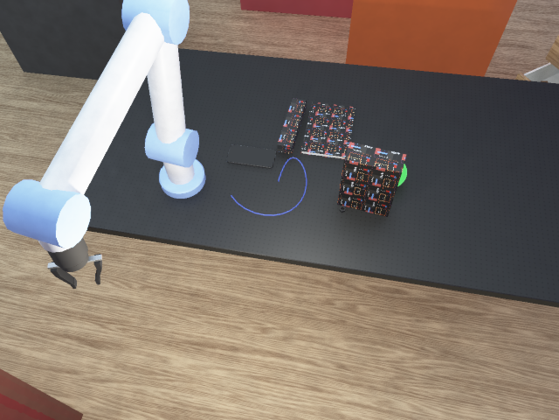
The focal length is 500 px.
the camera and the book near column 328, row 130 less than 2.5 m apart? Write 1 for yes and 0 for no.
1
the camera and pixel column 361, row 368 less than 2.7 m apart? Write 1 for yes and 0 for no.
1
the camera and the box near column 370, row 178 less than 3 m apart? Write 1 for yes and 0 for no.
1
the camera and pixel column 481, row 368 less than 1 m apart? Write 1 for yes and 0 for no.
0
